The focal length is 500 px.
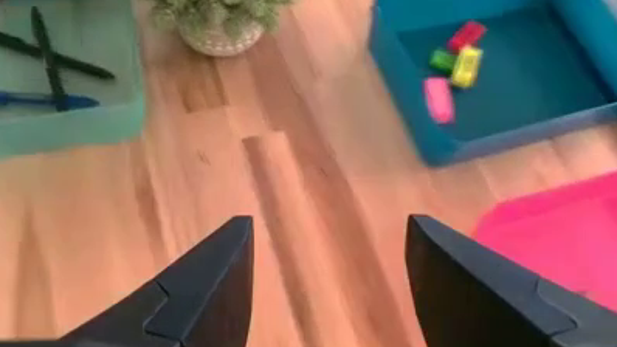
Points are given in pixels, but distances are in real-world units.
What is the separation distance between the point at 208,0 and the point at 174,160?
146mm

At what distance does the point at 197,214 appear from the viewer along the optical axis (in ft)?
1.45

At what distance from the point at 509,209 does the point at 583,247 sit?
104 mm

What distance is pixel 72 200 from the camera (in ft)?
1.41

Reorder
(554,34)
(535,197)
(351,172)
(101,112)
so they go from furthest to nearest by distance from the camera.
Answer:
(554,34), (351,172), (535,197), (101,112)

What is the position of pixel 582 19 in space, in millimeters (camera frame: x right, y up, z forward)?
(309, 175, 571)

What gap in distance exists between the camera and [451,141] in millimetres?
448

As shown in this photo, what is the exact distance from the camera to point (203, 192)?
1.482 feet

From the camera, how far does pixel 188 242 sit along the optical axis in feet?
1.41

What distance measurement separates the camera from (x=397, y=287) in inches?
17.50

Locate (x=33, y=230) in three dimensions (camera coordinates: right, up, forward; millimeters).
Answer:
(-231, -47, 413)

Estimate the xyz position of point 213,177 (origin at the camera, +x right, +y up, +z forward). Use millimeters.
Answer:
(-88, -3, 459)

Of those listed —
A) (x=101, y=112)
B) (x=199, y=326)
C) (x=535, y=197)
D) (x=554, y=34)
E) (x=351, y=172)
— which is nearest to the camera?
(x=199, y=326)

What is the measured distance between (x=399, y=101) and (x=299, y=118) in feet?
0.34

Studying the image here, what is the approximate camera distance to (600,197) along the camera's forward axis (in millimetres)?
513

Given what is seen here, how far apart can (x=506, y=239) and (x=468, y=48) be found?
0.21 metres

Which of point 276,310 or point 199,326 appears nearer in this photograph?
point 199,326

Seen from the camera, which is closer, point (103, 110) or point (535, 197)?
point (103, 110)

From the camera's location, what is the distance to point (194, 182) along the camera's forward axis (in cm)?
45.5

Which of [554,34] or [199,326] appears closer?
[199,326]

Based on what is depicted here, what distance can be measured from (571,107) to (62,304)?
1.768 feet

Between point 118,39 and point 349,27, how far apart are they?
0.25 metres

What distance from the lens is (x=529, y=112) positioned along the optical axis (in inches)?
21.53
